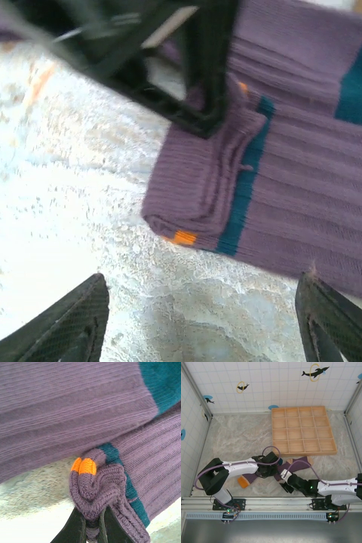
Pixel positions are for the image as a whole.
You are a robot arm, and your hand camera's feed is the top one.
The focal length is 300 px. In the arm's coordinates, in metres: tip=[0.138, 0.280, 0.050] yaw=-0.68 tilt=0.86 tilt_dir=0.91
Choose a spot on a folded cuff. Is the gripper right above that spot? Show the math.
Folded cuff: pixel (204, 182)
Going straight down, the gripper lands at: (204, 294)
Error right in the image ≈ 0.000 m
Error up in the image ≈ 0.048 m
Image right, in the arm's axes = (cos(yaw), sin(yaw)) = (cos(-0.68), sin(-0.68)) = (0.778, -0.629)
Image up, in the arm's axes = (-sin(yaw), cos(yaw)) = (0.629, 0.778)
Move = error right * image right + error up * image up = 0.000 * (0.778, -0.629) + 0.048 * (0.629, 0.778) = (0.030, 0.037) m
Goal = tip + move = (0.138, 0.280) + (0.030, 0.037) = (0.168, 0.317) m
Length of the move = sqrt(0.030^2 + 0.037^2) = 0.048 m
Lined up (within 0.02 m)? 0.048 >= 0.02, so no
